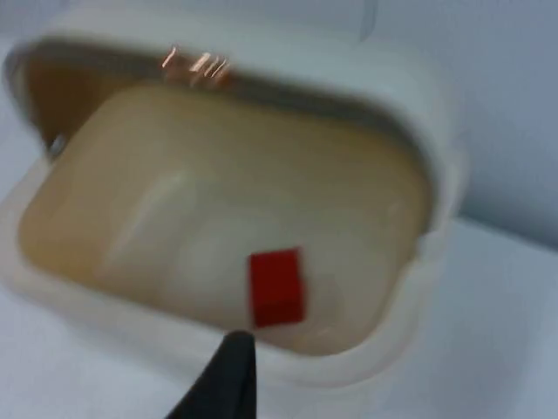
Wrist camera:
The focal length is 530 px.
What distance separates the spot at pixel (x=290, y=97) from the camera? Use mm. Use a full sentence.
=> From the viewpoint of this photo, the spot at pixel (x=290, y=97) is 371 mm away.
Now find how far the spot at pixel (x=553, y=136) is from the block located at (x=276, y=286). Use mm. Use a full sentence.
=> The spot at pixel (x=553, y=136) lies at a distance from the block located at (x=276, y=286) of about 280 mm.
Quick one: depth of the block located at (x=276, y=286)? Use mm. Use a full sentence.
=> From the look of it, the block located at (x=276, y=286) is 495 mm from the camera.
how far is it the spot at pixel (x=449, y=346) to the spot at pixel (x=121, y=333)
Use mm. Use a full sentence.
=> In the real scene, the spot at pixel (x=449, y=346) and the spot at pixel (x=121, y=333) are separated by 290 mm, point to point.
